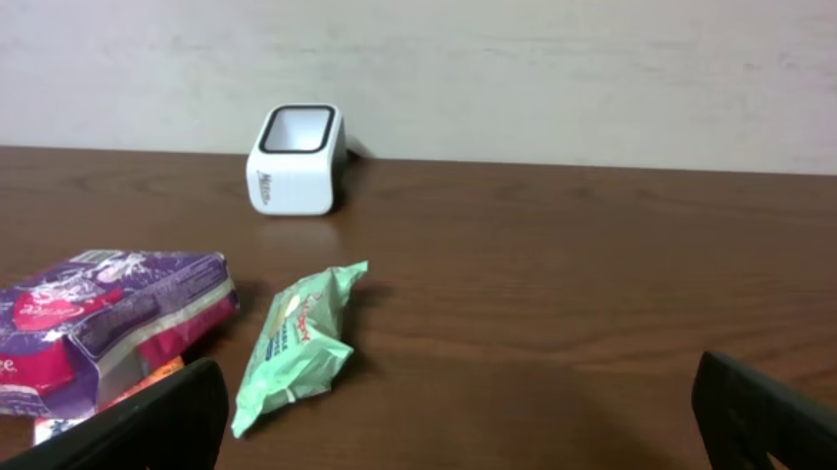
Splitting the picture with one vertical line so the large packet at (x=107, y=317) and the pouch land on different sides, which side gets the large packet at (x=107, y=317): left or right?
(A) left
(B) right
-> A
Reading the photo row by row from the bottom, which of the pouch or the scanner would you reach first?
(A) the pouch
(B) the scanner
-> A
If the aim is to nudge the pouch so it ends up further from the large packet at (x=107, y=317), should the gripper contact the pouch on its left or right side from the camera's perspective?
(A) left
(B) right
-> A
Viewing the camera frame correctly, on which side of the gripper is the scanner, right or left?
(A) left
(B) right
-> A
